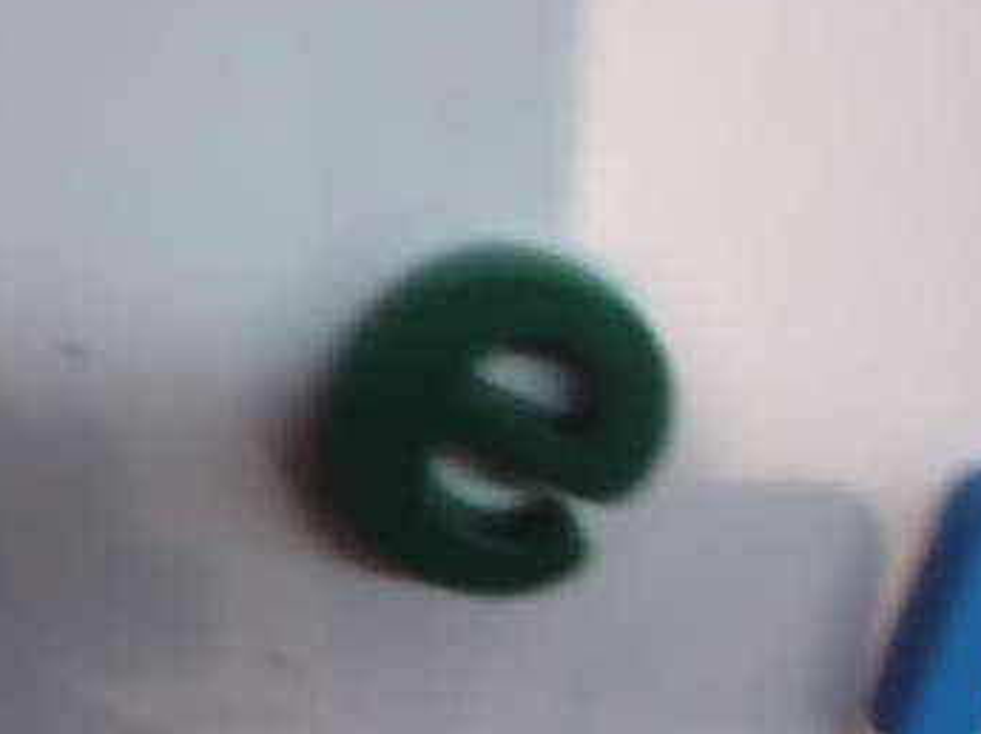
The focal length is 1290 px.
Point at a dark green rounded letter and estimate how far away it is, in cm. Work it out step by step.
Position in the image: (410, 402)
Opposite edges: (383, 560), (593, 276)
Span in pixels = √((593 - 383)² + (560 - 276)²) = 353 px
True span ≈ 2.2 cm
Distance = focal length × true span / span in pixels = 1290 × 2.2 / 353 = 8.0 cm
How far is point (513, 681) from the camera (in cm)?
9.1
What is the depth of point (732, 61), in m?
0.077
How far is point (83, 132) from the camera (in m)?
0.076
